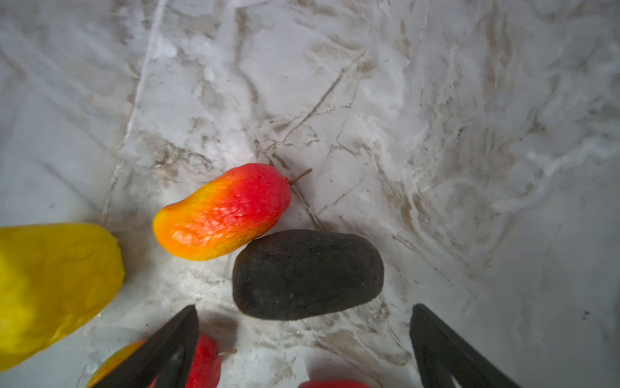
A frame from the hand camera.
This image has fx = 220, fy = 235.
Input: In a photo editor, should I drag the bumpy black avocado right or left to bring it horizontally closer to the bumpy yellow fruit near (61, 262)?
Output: left
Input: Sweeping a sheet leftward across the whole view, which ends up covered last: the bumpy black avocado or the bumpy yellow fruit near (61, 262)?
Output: the bumpy yellow fruit
